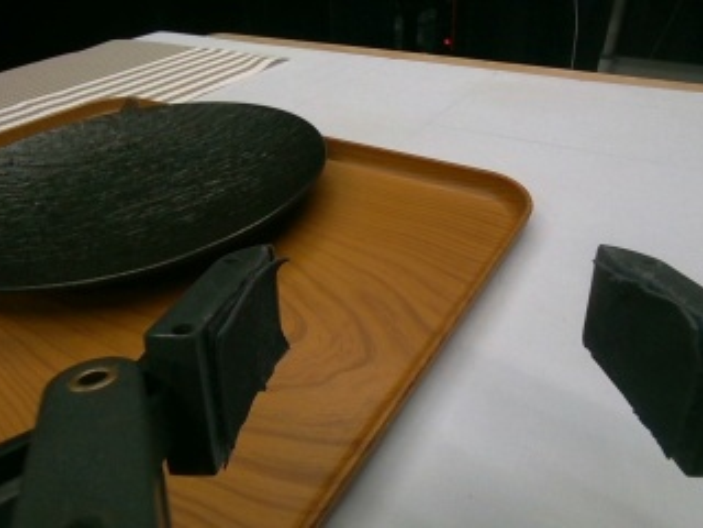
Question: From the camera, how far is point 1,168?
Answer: Roughly 12 inches from the viewpoint.

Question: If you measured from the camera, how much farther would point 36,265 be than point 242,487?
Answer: By about 3 inches.

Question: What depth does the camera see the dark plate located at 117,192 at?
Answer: About 11 inches.

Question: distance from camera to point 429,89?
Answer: Roughly 16 inches.

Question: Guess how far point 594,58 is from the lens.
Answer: Estimated at 54 inches.

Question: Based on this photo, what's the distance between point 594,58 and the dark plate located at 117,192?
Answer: Roughly 60 inches.

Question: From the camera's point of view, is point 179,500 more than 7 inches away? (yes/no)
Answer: no

